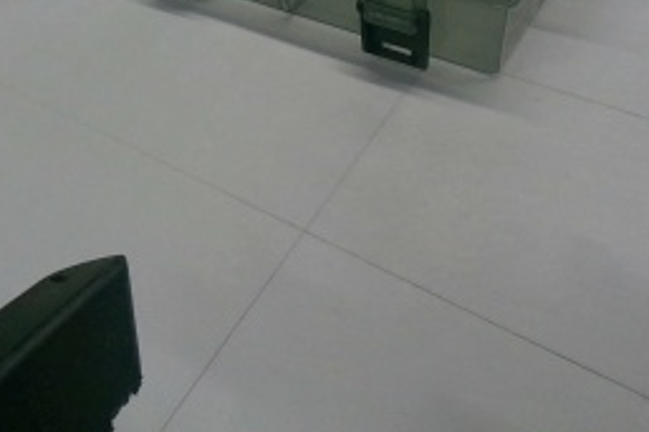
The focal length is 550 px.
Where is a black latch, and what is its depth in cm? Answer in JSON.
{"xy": [392, 3], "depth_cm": 18.9}
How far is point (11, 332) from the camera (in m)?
0.066
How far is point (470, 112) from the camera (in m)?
0.201
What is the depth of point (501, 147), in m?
0.192
